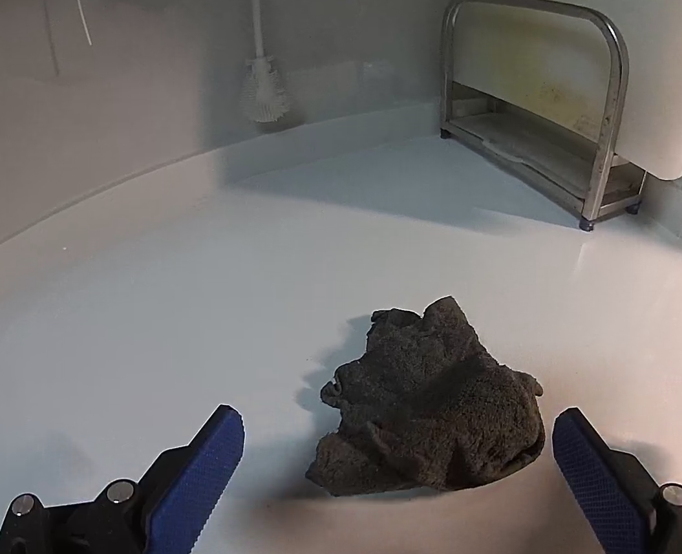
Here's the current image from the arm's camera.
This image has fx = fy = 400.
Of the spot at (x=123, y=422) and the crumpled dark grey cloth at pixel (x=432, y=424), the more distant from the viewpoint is the spot at (x=123, y=422).
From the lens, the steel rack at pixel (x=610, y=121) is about 21 centimetres away.
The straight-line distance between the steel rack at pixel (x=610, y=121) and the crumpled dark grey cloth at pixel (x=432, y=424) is 23 centimetres.
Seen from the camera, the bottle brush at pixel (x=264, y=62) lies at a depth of 32 centimetres.
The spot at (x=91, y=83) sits 28 centimetres from the camera.
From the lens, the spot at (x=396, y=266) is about 25 centimetres away.
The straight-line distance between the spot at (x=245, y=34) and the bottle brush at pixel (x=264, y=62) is 3 centimetres.
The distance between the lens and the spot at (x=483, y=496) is 14 centimetres.
